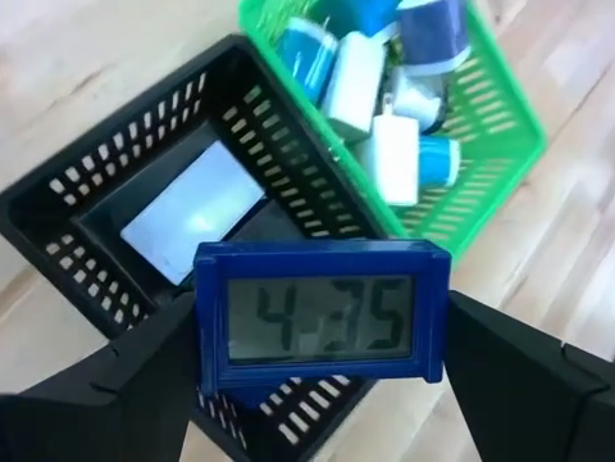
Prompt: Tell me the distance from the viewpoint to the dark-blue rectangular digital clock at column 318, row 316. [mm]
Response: It's 98 mm away.

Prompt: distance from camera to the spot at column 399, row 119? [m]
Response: I'd estimate 0.213 m.

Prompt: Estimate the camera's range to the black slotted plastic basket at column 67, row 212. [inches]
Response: Close to 6.7 in.

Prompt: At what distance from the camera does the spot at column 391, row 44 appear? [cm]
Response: Somewhere near 22.0 cm.

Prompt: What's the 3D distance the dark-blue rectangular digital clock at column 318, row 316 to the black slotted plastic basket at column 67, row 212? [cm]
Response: It comes to 13.0 cm.

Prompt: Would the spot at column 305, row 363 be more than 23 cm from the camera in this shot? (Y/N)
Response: N

